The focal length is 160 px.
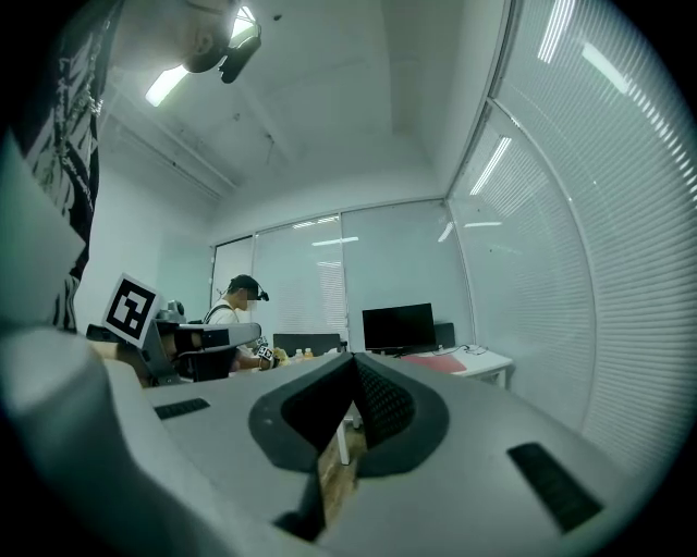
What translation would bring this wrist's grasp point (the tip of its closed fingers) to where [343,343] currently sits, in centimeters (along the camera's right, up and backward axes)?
(-6.9, -57.0, -134.0)

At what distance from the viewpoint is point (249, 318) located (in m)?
1.92

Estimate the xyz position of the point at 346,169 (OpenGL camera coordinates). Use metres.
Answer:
(-0.069, 1.471, -2.034)

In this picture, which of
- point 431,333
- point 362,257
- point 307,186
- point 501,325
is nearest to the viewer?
point 501,325

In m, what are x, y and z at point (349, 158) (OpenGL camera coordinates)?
(-0.041, 1.690, -2.068)

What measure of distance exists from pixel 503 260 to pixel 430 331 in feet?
2.61

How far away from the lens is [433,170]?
1753 mm

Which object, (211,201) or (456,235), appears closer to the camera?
(456,235)

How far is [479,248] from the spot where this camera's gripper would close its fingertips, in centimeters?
154.9

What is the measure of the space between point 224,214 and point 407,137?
131.31 inches

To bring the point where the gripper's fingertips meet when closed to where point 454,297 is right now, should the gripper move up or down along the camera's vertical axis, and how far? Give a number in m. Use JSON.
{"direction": "down", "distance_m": 0.160}

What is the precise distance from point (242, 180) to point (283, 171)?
1045 mm

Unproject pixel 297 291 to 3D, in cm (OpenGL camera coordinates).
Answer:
(-62.0, -17.6, -182.8)

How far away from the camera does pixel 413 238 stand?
1636mm

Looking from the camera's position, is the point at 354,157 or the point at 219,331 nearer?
the point at 219,331

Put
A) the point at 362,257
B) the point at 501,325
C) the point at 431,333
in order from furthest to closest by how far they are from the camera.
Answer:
the point at 362,257, the point at 431,333, the point at 501,325

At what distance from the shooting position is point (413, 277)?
157.1cm

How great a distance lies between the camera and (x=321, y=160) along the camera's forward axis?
2.17 metres

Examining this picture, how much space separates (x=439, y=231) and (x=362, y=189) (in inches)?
41.39

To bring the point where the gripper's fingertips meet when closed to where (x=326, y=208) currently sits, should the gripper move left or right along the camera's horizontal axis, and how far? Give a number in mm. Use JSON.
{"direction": "left", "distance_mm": 316}

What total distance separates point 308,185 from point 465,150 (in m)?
1.93

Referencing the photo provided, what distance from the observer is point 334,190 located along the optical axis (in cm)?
199.8

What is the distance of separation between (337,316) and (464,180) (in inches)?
70.87

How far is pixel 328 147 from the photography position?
220.9 centimetres

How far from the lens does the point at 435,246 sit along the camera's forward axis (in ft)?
5.17

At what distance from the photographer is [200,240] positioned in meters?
2.27

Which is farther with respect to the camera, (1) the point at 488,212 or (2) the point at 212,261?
(2) the point at 212,261
